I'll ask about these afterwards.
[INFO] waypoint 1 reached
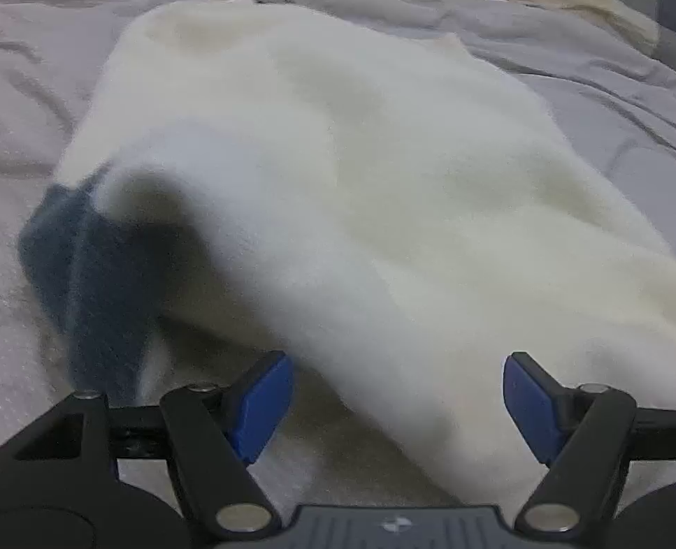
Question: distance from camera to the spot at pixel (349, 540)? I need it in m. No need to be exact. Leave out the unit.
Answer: 0.06

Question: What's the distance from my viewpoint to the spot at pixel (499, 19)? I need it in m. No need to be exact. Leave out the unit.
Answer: 0.75

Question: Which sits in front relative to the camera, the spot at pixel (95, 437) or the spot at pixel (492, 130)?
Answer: spot at pixel (95, 437)

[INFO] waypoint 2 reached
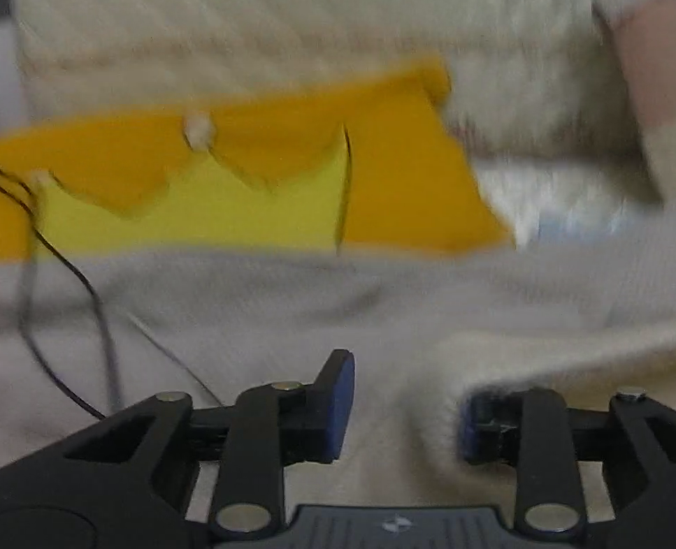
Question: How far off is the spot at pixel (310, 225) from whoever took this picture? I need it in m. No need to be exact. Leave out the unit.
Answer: 0.42

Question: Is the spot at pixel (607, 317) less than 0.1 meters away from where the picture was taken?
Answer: no

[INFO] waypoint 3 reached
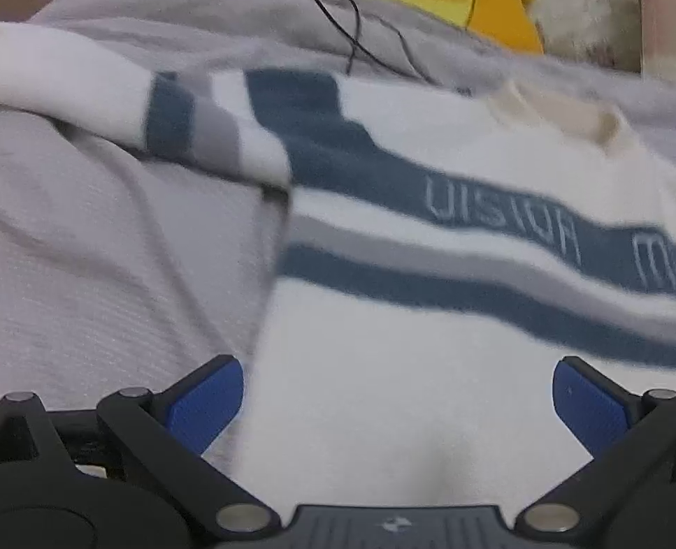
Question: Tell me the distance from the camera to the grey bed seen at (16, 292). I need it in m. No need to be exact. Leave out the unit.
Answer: 0.26

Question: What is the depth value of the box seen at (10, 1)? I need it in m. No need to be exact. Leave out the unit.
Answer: 0.72

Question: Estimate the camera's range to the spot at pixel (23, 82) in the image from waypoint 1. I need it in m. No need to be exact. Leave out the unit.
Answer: 0.39

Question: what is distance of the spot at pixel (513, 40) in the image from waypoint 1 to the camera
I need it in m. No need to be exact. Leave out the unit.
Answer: 0.75

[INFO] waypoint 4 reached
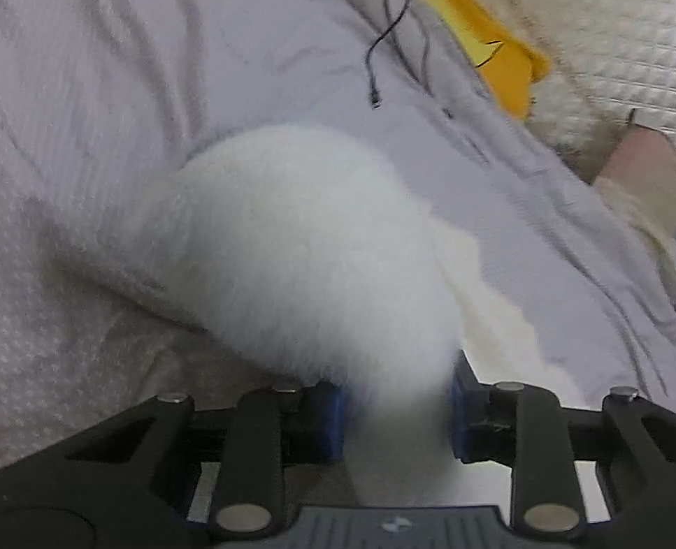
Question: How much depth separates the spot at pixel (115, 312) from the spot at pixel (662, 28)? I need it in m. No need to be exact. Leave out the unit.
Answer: 0.70

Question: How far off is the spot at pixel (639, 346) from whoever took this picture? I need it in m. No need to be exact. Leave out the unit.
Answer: 0.75

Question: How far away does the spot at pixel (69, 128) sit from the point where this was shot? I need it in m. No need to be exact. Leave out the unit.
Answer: 0.26

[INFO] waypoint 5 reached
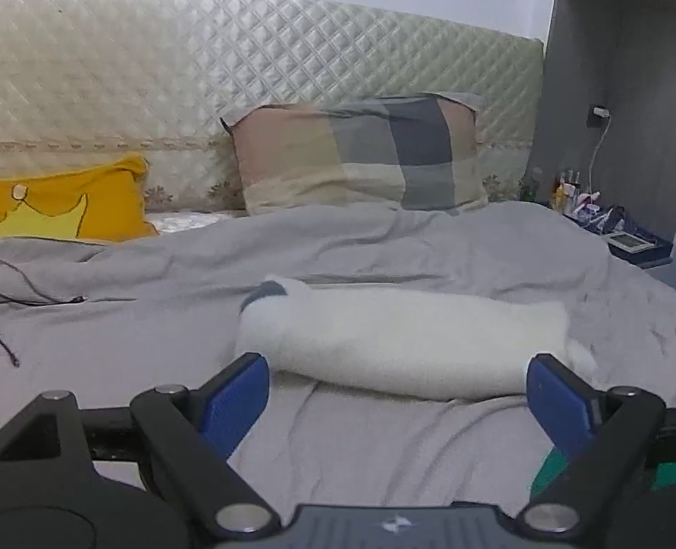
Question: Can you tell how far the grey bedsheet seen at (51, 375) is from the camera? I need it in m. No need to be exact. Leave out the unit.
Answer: 0.63

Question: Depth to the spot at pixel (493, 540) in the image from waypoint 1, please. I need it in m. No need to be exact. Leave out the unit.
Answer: 0.06

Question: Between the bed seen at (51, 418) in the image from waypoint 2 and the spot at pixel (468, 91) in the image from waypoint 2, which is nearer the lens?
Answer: bed seen at (51, 418) in the image from waypoint 2

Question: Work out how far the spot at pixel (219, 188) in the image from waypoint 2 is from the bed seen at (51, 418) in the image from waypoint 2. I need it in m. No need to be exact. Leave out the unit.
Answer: 0.26

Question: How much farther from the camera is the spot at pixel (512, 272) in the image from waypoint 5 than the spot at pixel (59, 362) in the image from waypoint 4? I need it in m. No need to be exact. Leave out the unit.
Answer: 0.84

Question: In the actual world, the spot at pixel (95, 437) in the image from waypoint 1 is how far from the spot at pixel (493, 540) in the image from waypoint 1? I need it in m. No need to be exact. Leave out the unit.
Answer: 0.07

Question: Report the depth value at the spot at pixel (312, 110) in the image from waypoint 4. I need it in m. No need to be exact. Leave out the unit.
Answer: 0.45

